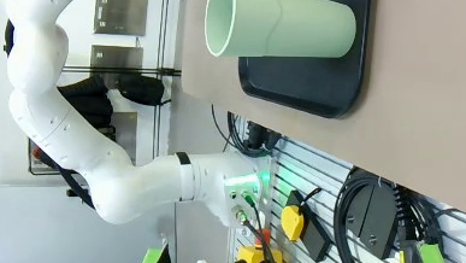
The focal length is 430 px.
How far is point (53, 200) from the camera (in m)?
3.788
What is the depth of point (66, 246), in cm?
394.7
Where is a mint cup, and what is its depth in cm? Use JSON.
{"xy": [253, 18], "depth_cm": 42.0}
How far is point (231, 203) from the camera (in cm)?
98.7
